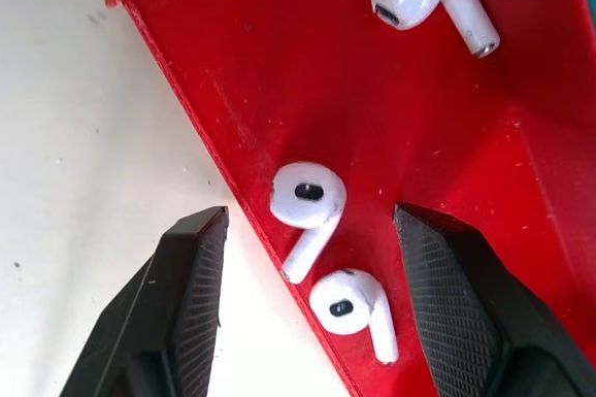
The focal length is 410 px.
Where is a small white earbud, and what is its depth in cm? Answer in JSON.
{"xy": [350, 302], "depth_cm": 11.0}
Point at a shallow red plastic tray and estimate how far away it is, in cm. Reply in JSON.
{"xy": [280, 64], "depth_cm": 10.3}
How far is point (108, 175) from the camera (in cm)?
11.5
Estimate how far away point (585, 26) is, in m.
0.069
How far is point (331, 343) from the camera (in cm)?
12.3
